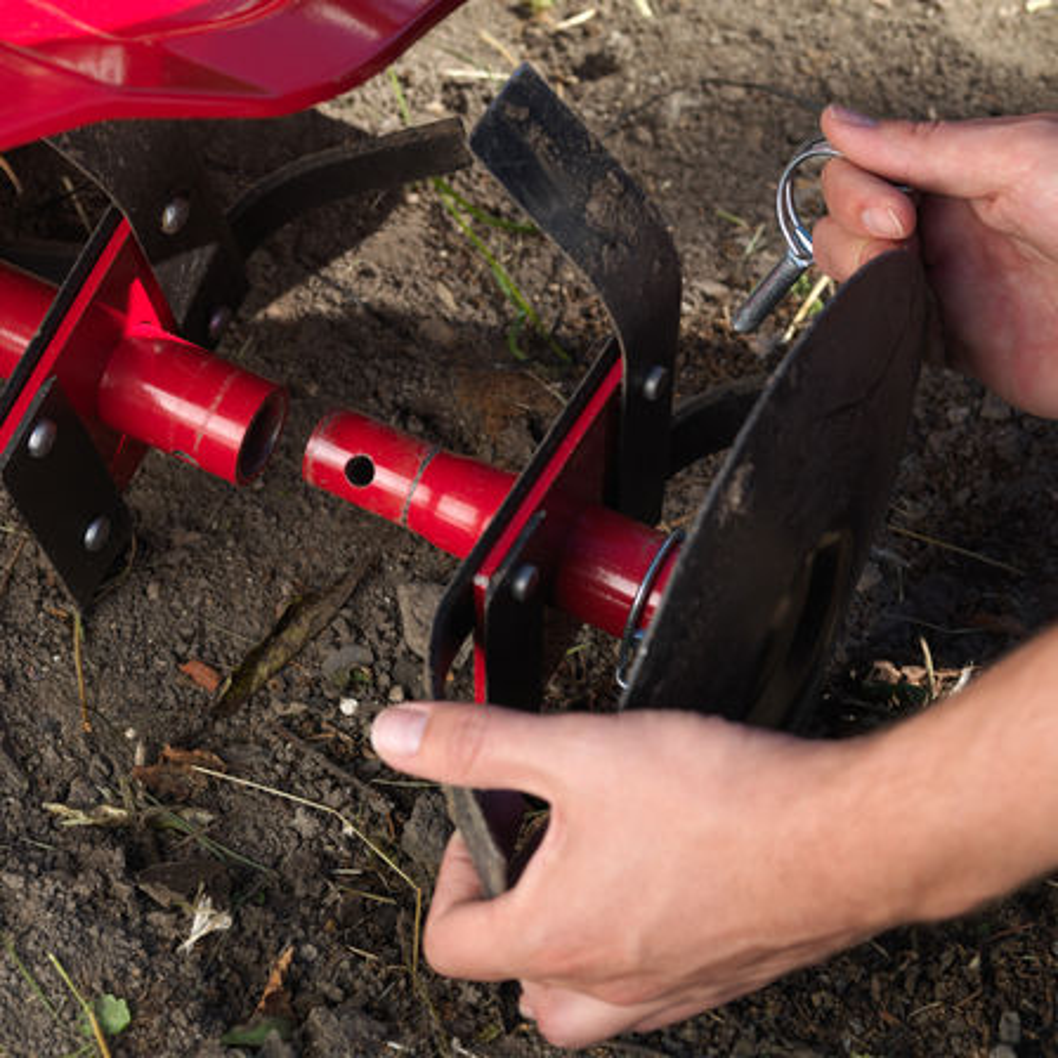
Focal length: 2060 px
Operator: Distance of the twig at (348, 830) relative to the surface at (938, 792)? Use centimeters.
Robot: 23.9 cm.
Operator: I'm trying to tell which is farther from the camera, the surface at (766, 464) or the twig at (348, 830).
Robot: The twig at (348, 830).
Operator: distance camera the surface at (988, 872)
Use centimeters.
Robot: 51.6 cm.
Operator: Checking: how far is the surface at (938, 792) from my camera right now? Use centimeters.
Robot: 51.0 cm.
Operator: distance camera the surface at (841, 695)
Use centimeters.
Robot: 71.4 cm.
